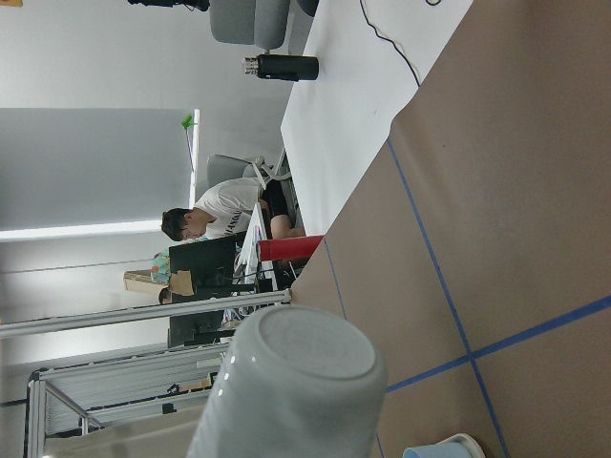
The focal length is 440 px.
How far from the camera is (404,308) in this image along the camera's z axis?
797 mm

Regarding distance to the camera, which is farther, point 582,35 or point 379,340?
point 379,340

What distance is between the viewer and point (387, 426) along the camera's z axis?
894 millimetres

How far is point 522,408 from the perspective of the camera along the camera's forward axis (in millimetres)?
547

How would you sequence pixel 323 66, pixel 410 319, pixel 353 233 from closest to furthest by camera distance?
pixel 410 319
pixel 353 233
pixel 323 66

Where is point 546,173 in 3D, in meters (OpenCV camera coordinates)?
(0.266, -0.060, 0.489)

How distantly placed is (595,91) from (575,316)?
0.758 feet

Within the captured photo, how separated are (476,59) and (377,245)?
401 mm

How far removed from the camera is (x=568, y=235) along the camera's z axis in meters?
0.47

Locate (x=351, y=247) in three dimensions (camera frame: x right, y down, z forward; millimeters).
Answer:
(101, 45, 984)

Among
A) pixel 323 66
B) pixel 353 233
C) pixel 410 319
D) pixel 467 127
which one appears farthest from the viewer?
pixel 323 66

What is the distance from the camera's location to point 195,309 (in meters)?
1.33

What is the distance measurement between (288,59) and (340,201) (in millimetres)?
456

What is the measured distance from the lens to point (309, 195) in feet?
4.96

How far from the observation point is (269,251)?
129.4 centimetres

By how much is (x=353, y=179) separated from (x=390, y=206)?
0.39 meters

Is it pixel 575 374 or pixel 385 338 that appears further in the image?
pixel 385 338

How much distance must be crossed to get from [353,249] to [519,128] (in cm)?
51.1

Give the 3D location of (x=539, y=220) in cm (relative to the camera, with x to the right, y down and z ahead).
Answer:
(26.5, -0.8, 50.2)

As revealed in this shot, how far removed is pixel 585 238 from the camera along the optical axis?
1.477ft

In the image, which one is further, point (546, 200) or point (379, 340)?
point (379, 340)

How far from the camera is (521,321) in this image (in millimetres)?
538

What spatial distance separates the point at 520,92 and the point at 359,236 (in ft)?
1.59
